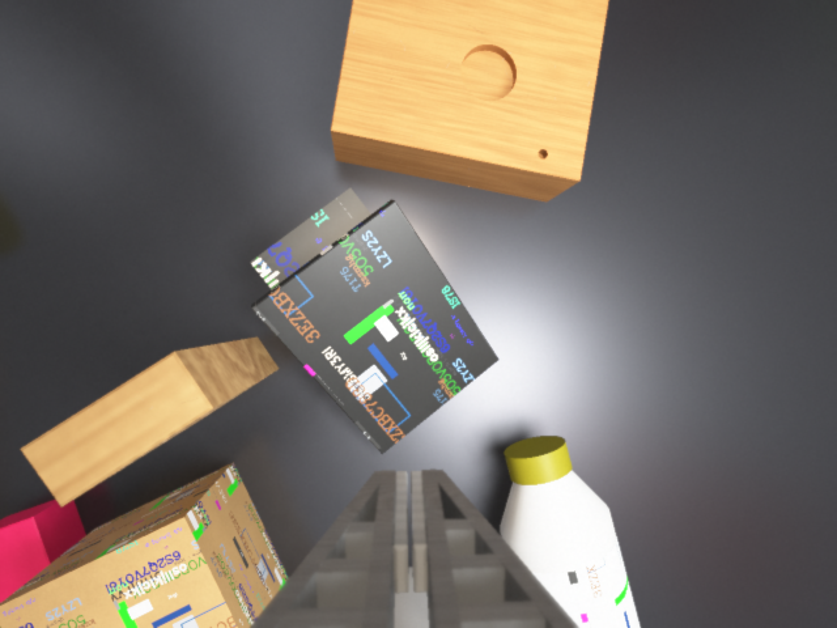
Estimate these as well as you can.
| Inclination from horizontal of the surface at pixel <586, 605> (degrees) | 5 degrees |
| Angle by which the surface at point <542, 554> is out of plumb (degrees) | 56 degrees |
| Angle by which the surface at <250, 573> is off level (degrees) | 90 degrees |
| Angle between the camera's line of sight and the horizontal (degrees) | 84 degrees |
